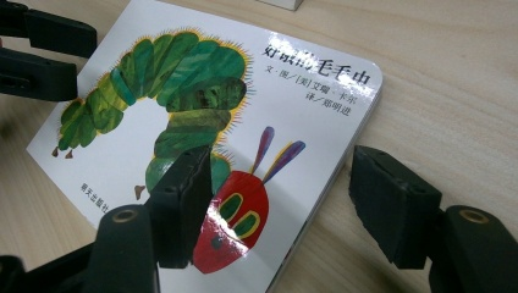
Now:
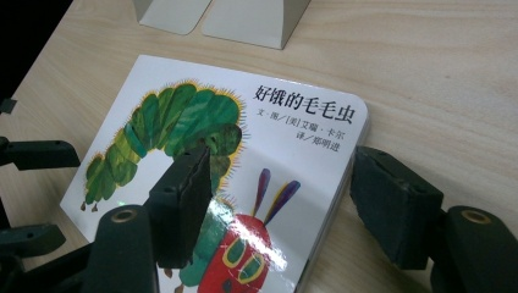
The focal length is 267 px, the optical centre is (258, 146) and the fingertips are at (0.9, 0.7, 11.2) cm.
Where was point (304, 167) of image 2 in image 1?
[311, 129]
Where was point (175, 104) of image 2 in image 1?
[173, 52]
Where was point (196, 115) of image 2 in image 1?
[196, 65]
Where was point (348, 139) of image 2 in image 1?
[360, 105]
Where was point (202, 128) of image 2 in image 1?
[201, 80]
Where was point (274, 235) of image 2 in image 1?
[272, 193]
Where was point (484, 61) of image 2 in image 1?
[502, 44]
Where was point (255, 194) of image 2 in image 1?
[256, 152]
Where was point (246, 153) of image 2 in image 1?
[249, 109]
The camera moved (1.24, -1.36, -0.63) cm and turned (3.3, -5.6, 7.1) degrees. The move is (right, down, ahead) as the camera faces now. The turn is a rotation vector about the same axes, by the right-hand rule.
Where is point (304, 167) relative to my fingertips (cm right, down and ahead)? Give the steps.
Same point in image 1: (311, 129)
Lens distortion: small
Corrected for the turn = (311, 129) rotated by (-3.3, 5.6, -7.1) degrees = (337, 136)
Parallax in x = 337 - 304 = 33 px
Pixels from centre = 337 - 258 = 79 px
Depth = (focal length * move right - pixels from centre * move ahead) / parallax = (267 * 1.24 - 79 * (-0.63)) / 33 = (331.08 - (-49.77)) / 33 = 380.85 / 33 = 11.5 cm
Right of the camera = (x - centre x) * depth / focal length = (304 - 258) * 11.5 / 267 = 2.0 cm
Down from the camera = (y - centre y) * depth / focal length = (167 - 146) * 11.5 / 267 = 0.9 cm
Offset = (right, down, depth) - fingertips = (2.0, 0.9, 11.5) - (0.9, 0.7, 11.2) = (1.1, 0.2, 0.3) cm
Is that point where the fingertips would close? yes
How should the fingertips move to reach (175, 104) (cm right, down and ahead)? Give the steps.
Same point in image 1: (173, 52)
Lens distortion: small
Corrected for the turn = (173, 52) rotated by (-3.3, 5.6, -7.1) degrees = (193, 80)
Parallax in y = 80 - 104 = -24 px
Pixels from centre = 80 - 146 = -66 px
Depth = (focal length * move down - pixels from centre * move ahead) / parallax = (267 * (-1.36) - (-66) * (-0.63)) / (-24) = (-363.12 - 41.58) / (-24) = -404.7 / (-24) = 16.9 cm
Right of the camera = (x - centre x) * depth / focal length = (175 - 258) * 16.9 / 267 = -5.3 cm
Down from the camera = (y - centre y) * depth / focal length = (104 - 146) * 16.9 / 267 = -2.7 cm
Offset = (right, down, depth) - fingertips = (-5.3, -2.7, 16.9) - (0.9, 0.7, 11.2) = (-6.2, -3.4, 5.7) cm
Is that point where the fingertips would close? no
